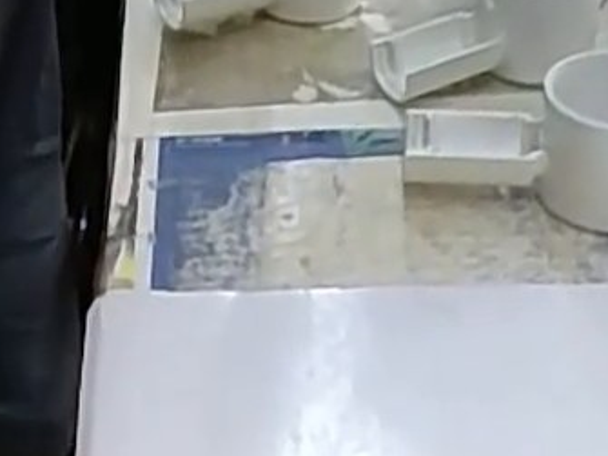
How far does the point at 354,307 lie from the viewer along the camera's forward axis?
18.13 inches

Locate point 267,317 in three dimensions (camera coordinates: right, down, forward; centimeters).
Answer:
(-1.4, 3.3, 45.1)

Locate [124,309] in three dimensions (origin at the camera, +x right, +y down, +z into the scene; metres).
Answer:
(-0.068, 0.031, 0.458)

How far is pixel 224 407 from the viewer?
415mm

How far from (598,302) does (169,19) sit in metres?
0.267

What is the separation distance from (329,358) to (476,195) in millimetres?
117

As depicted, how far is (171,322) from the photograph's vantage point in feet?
1.480

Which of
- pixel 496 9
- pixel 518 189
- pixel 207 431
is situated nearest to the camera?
pixel 207 431

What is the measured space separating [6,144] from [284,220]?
0.516 meters

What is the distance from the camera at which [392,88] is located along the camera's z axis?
56.9cm

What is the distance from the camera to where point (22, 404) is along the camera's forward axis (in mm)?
1166

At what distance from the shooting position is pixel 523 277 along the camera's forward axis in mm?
481

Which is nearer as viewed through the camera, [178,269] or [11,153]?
[178,269]

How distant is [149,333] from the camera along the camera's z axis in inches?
17.55

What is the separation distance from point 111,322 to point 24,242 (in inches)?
25.60

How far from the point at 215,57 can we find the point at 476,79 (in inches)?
5.11

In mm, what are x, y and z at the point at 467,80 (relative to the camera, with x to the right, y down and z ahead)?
(78, -70, 577)

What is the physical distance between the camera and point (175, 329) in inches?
17.65

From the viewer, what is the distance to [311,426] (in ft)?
1.361

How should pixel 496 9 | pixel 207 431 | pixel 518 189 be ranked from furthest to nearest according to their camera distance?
pixel 496 9, pixel 518 189, pixel 207 431

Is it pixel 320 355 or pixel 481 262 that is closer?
pixel 320 355

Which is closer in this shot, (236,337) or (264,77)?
(236,337)

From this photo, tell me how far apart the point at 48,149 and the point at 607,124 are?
2.244 feet
